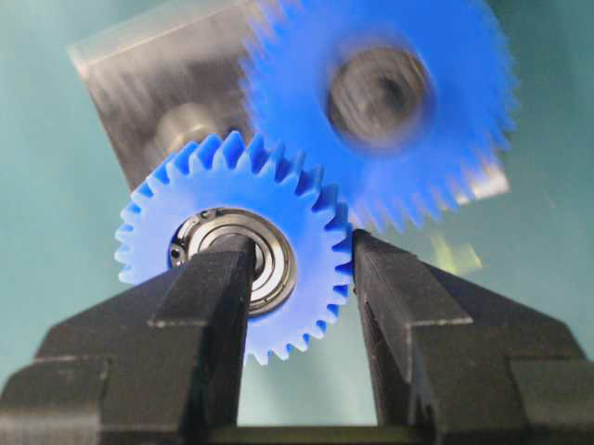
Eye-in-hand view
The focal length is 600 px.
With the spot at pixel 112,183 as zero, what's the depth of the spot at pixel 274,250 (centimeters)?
-11.3 cm, approximately.
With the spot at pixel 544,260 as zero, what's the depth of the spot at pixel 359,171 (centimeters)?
-6.6 cm, approximately.
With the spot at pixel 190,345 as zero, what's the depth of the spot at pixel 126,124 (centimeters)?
15.9 cm, approximately.
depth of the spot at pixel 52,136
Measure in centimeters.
It's roughly 27.5 cm from the lens.
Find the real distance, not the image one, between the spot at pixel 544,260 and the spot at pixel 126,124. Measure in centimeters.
18.4 cm
